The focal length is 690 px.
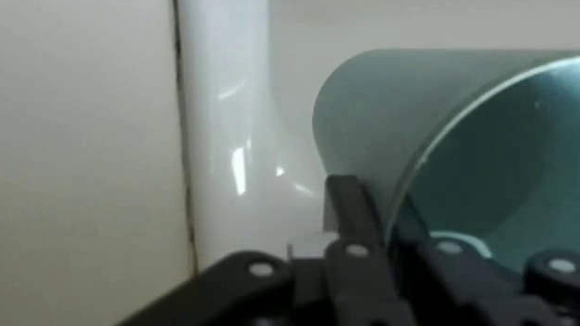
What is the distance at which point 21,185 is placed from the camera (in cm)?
36.1

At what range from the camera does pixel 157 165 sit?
37.1 cm

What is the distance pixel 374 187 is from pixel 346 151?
0.112 feet

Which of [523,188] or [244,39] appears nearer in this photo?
[523,188]

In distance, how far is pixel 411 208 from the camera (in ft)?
0.498

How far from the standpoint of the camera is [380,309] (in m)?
0.104

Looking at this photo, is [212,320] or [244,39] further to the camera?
[244,39]

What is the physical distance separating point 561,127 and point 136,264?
265 millimetres

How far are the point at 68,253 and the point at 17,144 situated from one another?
7.4cm

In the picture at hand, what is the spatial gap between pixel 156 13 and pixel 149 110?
5.2 cm

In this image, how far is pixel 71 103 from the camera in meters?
0.345

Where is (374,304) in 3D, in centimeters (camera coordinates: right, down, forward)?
(1.3, 2.1, 10.6)

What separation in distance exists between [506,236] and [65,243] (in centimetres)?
25.3

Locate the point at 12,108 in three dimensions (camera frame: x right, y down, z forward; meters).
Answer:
(-0.142, -0.028, 0.340)

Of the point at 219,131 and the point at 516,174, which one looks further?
the point at 219,131

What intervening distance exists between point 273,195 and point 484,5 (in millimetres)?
280

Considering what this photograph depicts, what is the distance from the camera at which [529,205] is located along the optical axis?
0.732ft

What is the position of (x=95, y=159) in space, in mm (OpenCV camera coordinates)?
(-105, -2, 362)

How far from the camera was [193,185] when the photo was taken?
1.232ft

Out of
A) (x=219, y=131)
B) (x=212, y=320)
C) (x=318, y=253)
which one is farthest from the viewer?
(x=219, y=131)

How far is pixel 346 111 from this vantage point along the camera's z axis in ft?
0.693

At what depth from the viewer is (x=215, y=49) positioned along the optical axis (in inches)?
13.21

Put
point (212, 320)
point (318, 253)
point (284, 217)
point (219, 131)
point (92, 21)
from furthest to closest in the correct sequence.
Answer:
point (284, 217) > point (219, 131) > point (92, 21) > point (318, 253) > point (212, 320)
